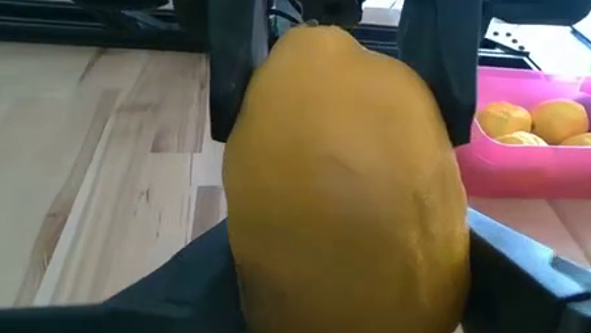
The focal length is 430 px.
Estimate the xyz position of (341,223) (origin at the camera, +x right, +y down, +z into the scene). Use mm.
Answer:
(8, 9, 70)

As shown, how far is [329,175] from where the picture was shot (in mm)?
70

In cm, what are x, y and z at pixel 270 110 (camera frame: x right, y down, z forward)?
(-0.4, -1.0, 7.4)

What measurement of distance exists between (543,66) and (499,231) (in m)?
0.562

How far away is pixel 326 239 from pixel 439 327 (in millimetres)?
29

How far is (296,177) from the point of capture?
0.232 ft

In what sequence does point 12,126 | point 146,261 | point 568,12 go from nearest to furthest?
1. point 568,12
2. point 146,261
3. point 12,126

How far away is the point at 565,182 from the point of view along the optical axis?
1.188ft

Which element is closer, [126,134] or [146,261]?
[146,261]

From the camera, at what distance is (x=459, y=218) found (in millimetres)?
80

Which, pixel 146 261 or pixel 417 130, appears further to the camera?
pixel 146 261

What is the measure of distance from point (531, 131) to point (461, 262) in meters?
0.396

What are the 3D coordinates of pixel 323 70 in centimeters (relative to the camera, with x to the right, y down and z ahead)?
(0.5, -1.7, 7.4)

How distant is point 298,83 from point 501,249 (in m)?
0.048

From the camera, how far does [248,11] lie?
8.6cm

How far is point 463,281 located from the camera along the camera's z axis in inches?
3.21

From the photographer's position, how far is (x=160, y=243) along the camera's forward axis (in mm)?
308

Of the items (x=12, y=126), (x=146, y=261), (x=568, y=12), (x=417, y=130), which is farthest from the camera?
(x=12, y=126)

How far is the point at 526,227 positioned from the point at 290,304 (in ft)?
1.109

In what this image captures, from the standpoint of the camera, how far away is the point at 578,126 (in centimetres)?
40.3

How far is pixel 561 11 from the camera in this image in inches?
5.74

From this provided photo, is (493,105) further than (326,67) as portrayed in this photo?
Yes

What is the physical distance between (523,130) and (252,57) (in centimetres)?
38.1
